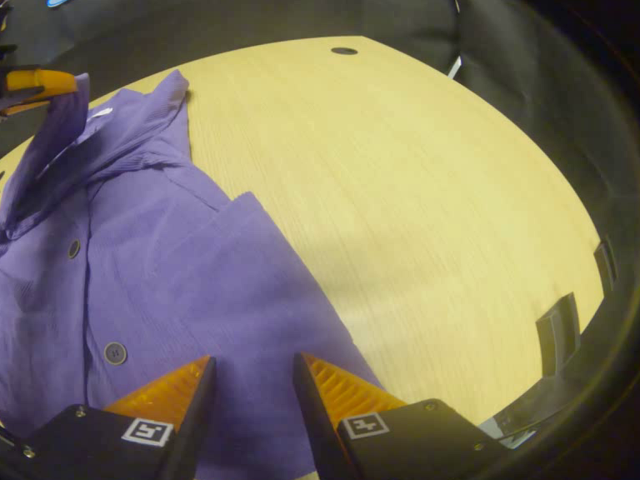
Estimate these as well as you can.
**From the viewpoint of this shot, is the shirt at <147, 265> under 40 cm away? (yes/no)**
yes

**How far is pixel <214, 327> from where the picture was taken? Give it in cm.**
about 14 cm

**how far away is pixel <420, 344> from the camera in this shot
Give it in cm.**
about 15 cm

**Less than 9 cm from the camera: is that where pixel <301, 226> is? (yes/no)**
no

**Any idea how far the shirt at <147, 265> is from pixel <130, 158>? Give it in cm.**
about 14 cm

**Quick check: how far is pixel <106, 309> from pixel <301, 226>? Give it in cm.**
about 16 cm

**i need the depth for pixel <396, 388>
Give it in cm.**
about 13 cm

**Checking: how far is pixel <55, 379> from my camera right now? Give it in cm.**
about 10 cm

